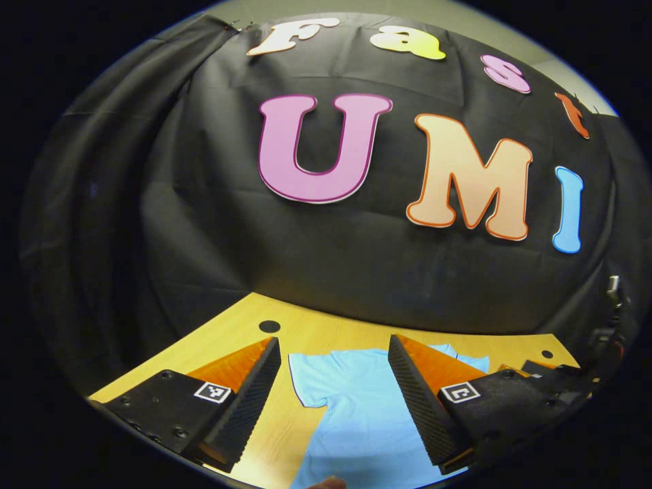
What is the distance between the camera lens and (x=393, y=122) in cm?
37.2

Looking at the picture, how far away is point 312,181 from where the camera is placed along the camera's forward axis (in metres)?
0.44

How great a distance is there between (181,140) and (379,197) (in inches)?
23.57

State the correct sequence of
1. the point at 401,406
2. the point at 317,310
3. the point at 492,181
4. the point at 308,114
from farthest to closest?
the point at 317,310, the point at 308,114, the point at 492,181, the point at 401,406

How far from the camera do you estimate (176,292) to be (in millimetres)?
574

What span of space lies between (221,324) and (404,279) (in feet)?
1.45

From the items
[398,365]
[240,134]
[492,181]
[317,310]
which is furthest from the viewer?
[317,310]

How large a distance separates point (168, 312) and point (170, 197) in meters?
0.46

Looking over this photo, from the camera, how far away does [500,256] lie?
37.2 centimetres

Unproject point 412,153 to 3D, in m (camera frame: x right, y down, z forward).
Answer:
(0.172, -0.211, 0.378)

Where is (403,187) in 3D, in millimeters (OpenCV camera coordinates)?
(155, -130, 402)

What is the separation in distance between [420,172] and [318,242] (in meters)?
0.28

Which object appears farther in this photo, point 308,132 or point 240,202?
point 240,202

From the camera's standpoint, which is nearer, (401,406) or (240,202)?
(401,406)

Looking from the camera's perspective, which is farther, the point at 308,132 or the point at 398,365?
the point at 308,132

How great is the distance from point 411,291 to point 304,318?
0.905 ft

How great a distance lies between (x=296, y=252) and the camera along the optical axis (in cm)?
50.9

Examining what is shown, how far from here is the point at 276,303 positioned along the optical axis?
0.57m

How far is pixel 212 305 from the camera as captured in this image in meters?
0.59

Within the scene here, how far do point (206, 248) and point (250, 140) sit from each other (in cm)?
35.1

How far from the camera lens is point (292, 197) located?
462 millimetres

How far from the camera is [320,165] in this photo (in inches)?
16.96

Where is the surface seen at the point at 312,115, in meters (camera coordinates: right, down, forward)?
(-0.035, -0.323, 0.399)
